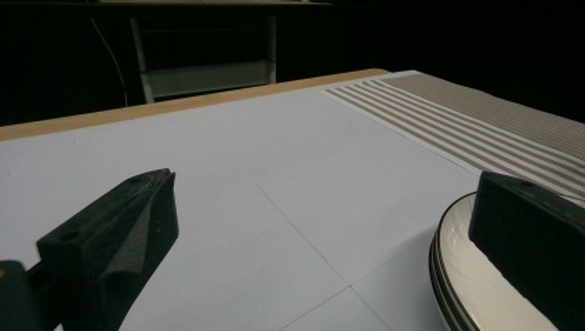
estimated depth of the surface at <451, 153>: 14.6 in
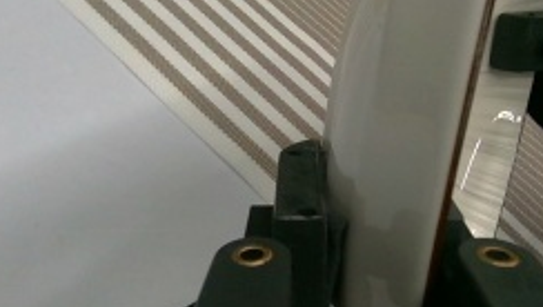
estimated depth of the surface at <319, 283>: 3.2 in
